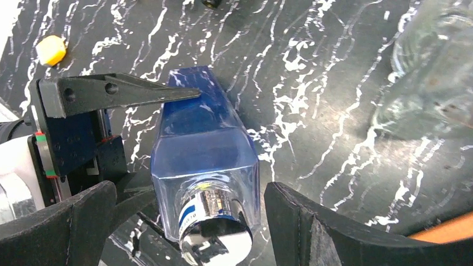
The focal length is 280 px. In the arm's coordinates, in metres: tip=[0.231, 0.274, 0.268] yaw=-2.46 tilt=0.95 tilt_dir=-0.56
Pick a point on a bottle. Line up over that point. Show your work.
Bottle: pixel (203, 156)
Where the gripper would land: (273, 168)
Error right in the picture ≈ 0.002 m
Error up in the picture ≈ 0.017 m
Picture right, in the arm's axes = (cos(yaw), sin(yaw)) = (cos(-2.46), sin(-2.46)) = (-0.777, -0.630)
Picture up, in the arm's axes = (-sin(yaw), cos(yaw)) = (0.630, -0.777)
Move = error right × picture right + error up × picture up = 0.002 × (-0.777, -0.630) + 0.017 × (0.630, -0.777) = (0.009, -0.014) m
Target = tip + move = (0.231, 0.274) + (0.009, -0.014) = (0.240, 0.260) m
Length of the move = √(0.009² + (-0.014)²) = 0.017 m
Already lined up (within 0.02 m)? 0.017 < 0.02, so yes
